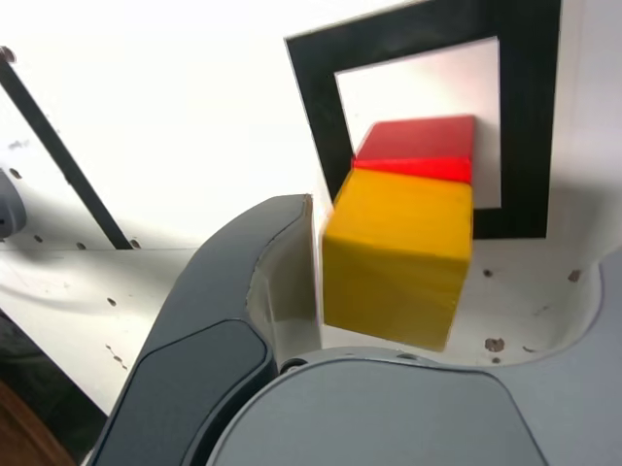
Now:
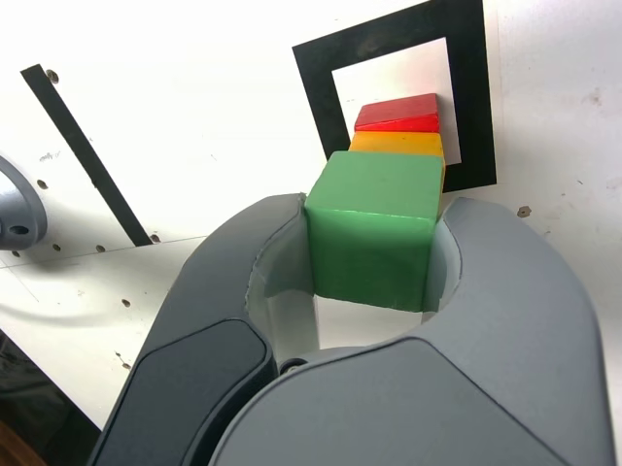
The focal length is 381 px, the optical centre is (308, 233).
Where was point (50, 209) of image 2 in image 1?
[26, 199]
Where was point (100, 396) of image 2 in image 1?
[96, 379]
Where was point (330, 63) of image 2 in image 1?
[334, 64]
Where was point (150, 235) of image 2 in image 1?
[129, 240]
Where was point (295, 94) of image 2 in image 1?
[289, 100]
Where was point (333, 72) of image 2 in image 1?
[338, 76]
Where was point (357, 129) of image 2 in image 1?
[358, 165]
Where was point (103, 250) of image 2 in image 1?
[84, 248]
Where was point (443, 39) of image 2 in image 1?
[495, 40]
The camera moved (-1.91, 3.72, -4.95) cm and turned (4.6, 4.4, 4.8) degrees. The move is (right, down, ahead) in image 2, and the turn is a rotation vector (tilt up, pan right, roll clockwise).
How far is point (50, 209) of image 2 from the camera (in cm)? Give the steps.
Match in image 1: (26, 199)
Lens distortion: small
Corrected for the turn = (26, 199) rotated by (-4.6, -4.4, -4.8) degrees = (-22, 255)
Disparity in x = -22 - 50 = -72 px
Pixels from centre = -22 - 308 = -330 px
Depth = (focal length × move right - pixels from centre × move ahead) / disparity = (381 × (-1.91) - (-330) × (-4.95)) / (-72) = (-727.71 - 1633.5) / (-72) = -2361.21 / (-72) = 32.8 cm
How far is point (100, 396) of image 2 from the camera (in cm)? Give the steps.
Match in image 1: (96, 379)
Lens distortion: small
Corrected for the turn = (96, 379) rotated by (-4.6, -4.4, -4.8) degrees = (62, 444)
Disparity in y = 444 - 396 = 48 px
Pixels from centre = 444 - 233 = 211 px
Depth = (focal length × move down - pixels from centre × move ahead) / disparity = (381 × 3.72 - 211 × (-4.95)) / 48 = (1417.32 - (-1044.45)) / 48 = 2461.77 / 48 = 51.3 cm
